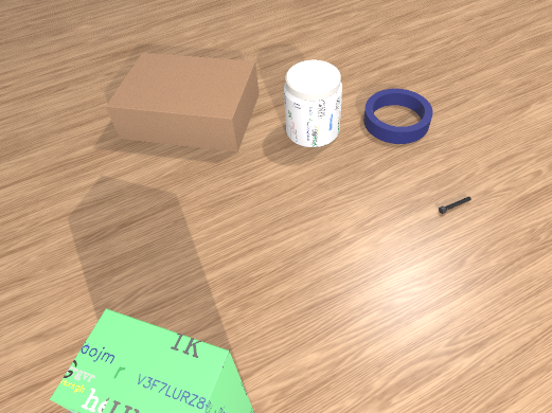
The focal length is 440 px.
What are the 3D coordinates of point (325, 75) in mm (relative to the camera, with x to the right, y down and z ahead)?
(67, -175, 582)

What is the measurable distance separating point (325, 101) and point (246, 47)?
31.1cm

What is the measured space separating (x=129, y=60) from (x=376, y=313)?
0.634 metres

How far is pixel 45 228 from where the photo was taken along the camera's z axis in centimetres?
58.4

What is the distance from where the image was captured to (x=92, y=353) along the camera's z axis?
0.296 m

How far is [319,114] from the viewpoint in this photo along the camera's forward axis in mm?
587

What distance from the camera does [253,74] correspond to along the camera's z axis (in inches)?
26.56

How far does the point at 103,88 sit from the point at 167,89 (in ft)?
0.620

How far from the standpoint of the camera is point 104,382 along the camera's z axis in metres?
0.284

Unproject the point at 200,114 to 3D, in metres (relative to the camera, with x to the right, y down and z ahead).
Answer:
(-0.104, -0.127, 0.604)

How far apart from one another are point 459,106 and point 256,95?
320mm

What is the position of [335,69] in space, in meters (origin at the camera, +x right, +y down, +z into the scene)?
(0.081, -0.186, 0.589)

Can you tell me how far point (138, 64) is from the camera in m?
0.687

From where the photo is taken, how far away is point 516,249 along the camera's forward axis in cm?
52.3

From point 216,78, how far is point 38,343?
1.363ft

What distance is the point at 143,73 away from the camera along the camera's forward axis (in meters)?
0.670

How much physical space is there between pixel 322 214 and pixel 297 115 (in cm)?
14.1

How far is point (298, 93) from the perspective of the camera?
1.872 ft
